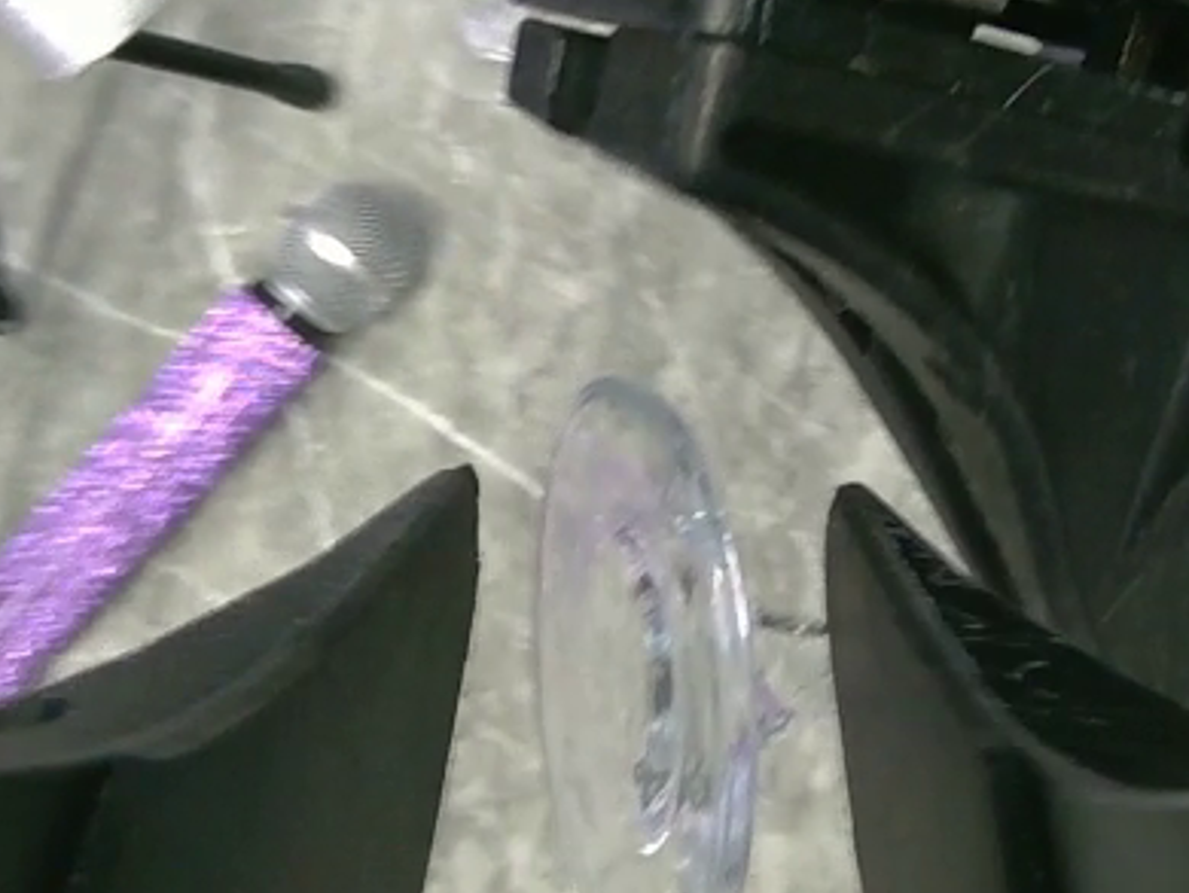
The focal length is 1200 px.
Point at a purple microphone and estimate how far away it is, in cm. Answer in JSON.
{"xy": [352, 257], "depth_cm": 42.8}
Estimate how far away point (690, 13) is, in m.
0.095
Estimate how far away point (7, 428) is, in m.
0.485
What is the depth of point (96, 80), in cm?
53.6
